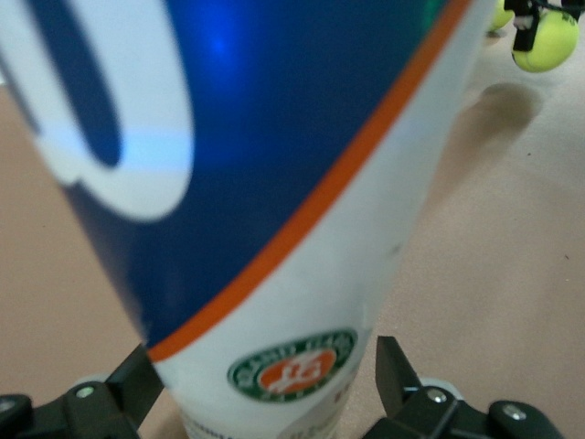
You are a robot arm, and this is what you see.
[request] In gripper-forward terms, how far away is the tennis ball at column 558, row 34 from the tips? Give it in centimeters.
[reply] 23
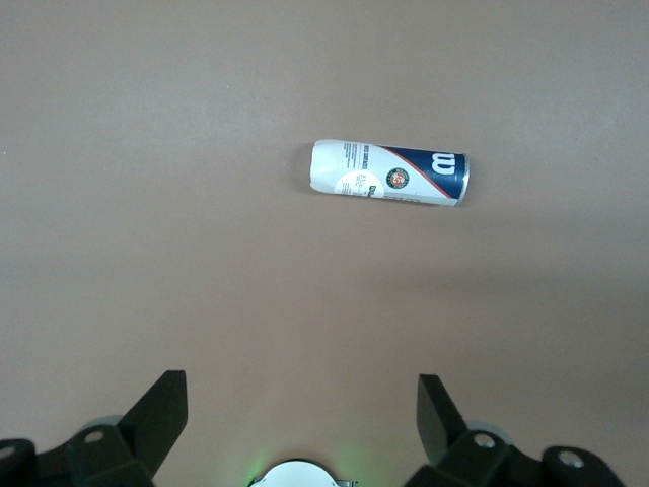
[request] In gripper-forward terms, how far away is the can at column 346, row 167 from the tips? Give it in centimeters.
[reply] 38
